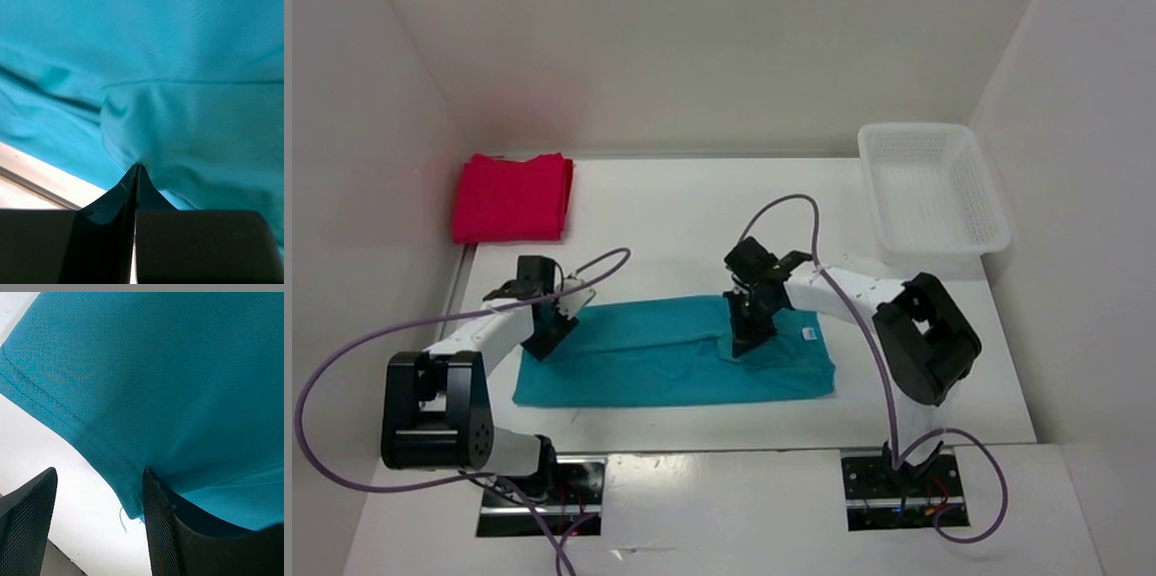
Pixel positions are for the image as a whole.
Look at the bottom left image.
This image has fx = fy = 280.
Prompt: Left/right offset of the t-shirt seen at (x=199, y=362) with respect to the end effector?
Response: 4.1 cm right

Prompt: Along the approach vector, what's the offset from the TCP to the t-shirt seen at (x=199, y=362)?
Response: approx. 0.8 cm

